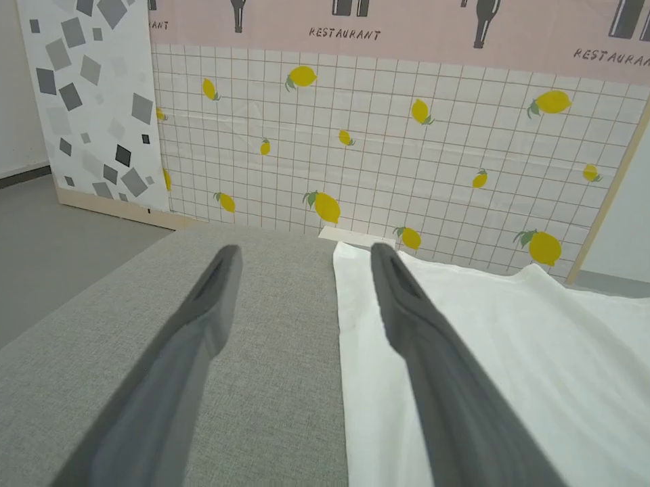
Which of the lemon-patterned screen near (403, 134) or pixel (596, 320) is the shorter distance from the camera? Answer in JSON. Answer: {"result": "pixel (596, 320)"}
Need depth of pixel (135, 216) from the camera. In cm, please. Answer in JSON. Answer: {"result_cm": 124.0}
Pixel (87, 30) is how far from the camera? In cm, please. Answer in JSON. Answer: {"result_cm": 93.0}
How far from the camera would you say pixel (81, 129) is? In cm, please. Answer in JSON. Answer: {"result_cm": 110.7}
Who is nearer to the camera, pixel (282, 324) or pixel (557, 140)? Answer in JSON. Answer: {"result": "pixel (282, 324)"}
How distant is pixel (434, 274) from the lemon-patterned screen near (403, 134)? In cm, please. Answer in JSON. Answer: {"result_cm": 56.3}
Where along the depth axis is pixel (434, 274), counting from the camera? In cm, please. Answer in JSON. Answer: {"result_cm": 43.4}
